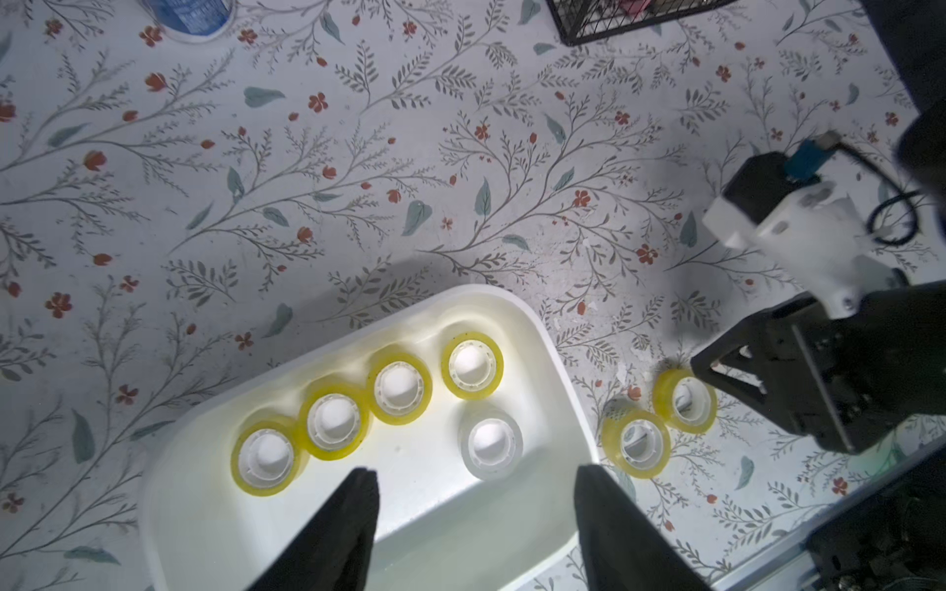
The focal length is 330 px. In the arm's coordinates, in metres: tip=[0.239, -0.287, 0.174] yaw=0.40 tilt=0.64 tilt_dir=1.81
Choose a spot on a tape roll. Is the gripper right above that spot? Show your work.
Tape roll: at (685, 399)
Where the gripper would land: (446, 400)
Error right in the image: about 0.206 m
Error up in the image: about -0.003 m
Image right, in the arm's axes = (cos(yaw), sin(yaw)) = (cos(0.40), sin(0.40)) = (0.921, 0.389)
Image up, in the arm's axes = (-sin(yaw), cos(yaw)) = (-0.389, 0.921)
Move = error right * image right + error up * image up = 0.206 * (0.921, 0.389) + (-0.003) * (-0.389, 0.921) = (0.191, 0.077) m
New position = tip + move = (0.239, -0.287) + (0.191, 0.077) = (0.430, -0.210) m
Length of the move = sqrt(0.191^2 + 0.077^2) = 0.206 m
Lined up (within 0.02 m)? 0.206 >= 0.02, so no
